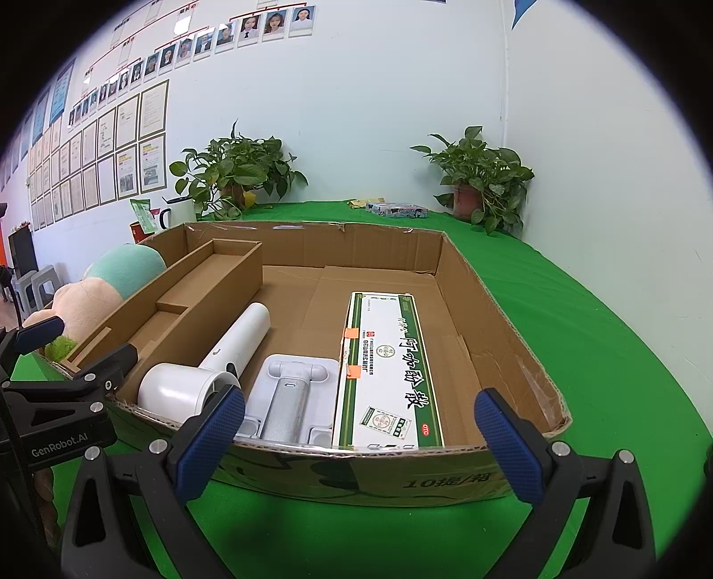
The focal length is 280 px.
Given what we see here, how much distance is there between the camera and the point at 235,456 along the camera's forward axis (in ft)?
0.32

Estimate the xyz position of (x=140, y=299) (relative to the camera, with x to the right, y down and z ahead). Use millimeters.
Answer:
(-204, -8, 195)

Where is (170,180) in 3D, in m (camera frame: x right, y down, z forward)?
(-0.985, -0.665, 1.064)

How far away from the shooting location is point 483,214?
2.530 ft

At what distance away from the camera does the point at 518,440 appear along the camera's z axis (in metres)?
0.07

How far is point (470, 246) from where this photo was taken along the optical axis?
623mm

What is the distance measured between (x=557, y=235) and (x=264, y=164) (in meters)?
0.97

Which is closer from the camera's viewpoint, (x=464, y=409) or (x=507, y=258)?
(x=464, y=409)

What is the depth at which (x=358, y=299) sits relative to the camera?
251 millimetres

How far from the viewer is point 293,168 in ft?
3.39

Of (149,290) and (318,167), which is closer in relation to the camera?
(149,290)

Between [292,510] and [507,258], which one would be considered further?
[507,258]

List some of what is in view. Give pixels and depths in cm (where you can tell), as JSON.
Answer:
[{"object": "white stand", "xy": [291, 395], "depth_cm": 16.7}, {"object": "cardboard insert", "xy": [199, 290]}, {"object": "shallow cardboard box", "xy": [356, 472], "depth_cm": 9.8}, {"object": "white hair dryer", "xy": [209, 370]}, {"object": "green-and-white carton", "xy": [384, 370], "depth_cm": 17.3}]

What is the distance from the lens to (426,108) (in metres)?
0.86

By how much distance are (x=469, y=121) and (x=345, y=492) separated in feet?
4.01

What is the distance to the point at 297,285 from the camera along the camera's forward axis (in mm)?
356

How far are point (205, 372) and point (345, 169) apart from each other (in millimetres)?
1074
